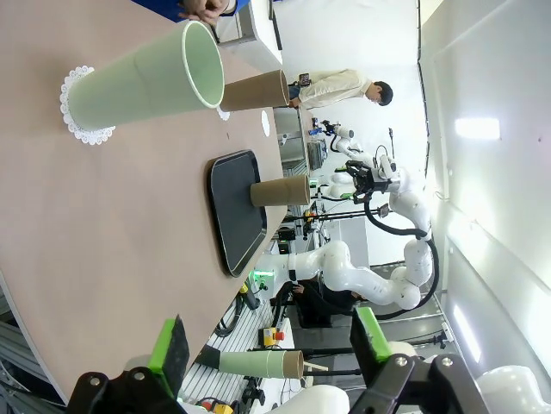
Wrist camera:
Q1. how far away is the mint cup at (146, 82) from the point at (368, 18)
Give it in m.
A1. 3.24

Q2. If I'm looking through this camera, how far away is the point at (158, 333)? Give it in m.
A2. 0.40

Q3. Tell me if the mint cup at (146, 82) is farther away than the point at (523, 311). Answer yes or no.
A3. No.

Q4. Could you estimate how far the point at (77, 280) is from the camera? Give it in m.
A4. 0.28

